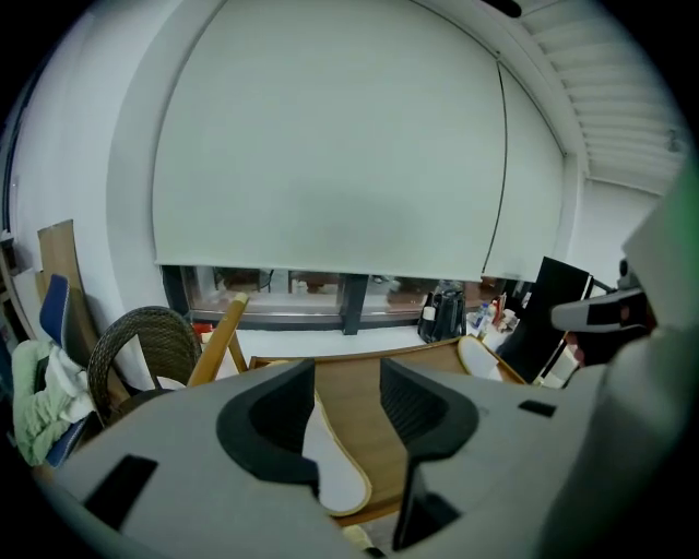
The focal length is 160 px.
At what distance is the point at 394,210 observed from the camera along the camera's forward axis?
62.8cm

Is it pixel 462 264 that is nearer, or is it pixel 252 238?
pixel 252 238

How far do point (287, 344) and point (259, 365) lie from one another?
18.50 inches

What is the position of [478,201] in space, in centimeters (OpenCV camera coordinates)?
(71.0, -42.9, 71.7)

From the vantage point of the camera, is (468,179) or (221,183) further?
(468,179)

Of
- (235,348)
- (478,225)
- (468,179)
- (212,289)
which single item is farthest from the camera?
(212,289)

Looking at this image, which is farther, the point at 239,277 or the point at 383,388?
the point at 239,277

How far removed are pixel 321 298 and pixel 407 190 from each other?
78.8 cm

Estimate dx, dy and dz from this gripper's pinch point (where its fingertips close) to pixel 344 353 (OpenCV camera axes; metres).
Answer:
(-0.029, 0.296, 0.634)

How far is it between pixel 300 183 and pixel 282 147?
0.14 metres

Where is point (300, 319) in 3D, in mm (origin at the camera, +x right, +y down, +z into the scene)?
(-259, 214, 856)

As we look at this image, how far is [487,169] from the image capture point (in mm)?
660

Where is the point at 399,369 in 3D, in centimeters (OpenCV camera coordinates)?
(2.7, 4.9, 8.2)

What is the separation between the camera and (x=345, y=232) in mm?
612

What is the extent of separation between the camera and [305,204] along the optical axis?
0.54 meters

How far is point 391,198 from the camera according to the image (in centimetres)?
60.7

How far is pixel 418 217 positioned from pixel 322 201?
41.5 centimetres

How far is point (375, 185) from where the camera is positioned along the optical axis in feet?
1.88

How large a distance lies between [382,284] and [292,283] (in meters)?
0.64

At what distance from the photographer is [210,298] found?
876 millimetres

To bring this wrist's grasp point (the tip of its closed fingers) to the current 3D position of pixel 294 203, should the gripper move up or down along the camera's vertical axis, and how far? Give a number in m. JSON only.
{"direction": "up", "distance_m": 0.319}

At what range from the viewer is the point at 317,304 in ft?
3.31

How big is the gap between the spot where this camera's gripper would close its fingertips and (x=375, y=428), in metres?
0.23

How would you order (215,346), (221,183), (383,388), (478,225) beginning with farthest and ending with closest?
(478,225) → (221,183) → (215,346) → (383,388)

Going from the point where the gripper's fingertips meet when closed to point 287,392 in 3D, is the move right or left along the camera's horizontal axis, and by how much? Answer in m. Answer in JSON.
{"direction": "left", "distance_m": 0.036}

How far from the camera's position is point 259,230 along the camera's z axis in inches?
20.89

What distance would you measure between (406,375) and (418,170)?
76.8 centimetres
